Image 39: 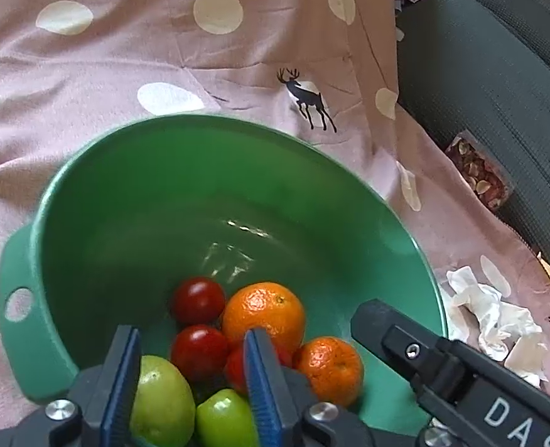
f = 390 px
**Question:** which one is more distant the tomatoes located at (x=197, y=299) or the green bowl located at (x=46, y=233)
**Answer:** the tomatoes

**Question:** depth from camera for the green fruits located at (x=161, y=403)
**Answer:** roughly 144 mm

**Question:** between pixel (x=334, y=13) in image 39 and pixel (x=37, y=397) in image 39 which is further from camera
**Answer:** pixel (x=334, y=13) in image 39

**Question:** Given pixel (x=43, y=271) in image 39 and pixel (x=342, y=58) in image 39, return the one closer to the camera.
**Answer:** pixel (x=43, y=271) in image 39

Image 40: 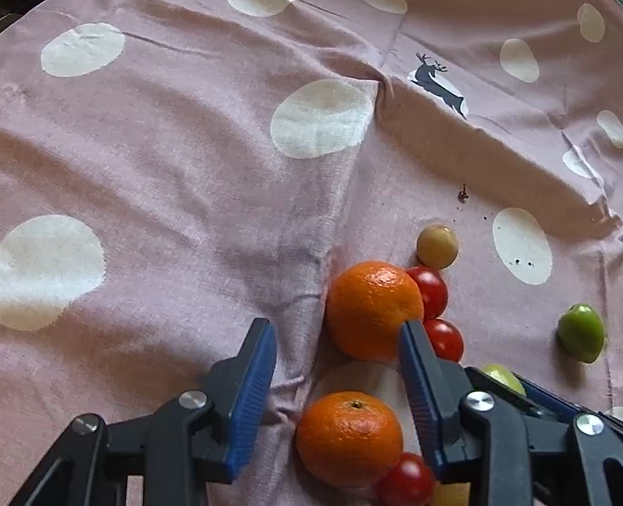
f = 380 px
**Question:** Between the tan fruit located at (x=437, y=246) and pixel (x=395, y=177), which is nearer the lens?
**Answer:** the tan fruit located at (x=437, y=246)

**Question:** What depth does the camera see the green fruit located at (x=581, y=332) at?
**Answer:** roughly 208 mm

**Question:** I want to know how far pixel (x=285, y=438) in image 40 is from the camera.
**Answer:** roughly 129 mm

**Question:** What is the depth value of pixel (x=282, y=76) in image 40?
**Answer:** roughly 246 mm

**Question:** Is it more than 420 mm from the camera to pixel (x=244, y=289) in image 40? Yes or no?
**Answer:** no

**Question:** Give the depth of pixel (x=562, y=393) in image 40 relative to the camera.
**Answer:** roughly 207 mm

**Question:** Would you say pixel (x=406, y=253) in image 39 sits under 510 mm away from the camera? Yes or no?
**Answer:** yes

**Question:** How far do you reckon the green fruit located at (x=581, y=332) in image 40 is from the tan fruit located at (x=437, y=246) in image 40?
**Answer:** roughly 129 mm

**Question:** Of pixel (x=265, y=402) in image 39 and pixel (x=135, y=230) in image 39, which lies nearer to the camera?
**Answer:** pixel (x=265, y=402) in image 39

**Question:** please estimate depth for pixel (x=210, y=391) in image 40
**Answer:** roughly 88 mm

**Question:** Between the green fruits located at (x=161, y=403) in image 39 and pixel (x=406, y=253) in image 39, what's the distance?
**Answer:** roughly 164 mm

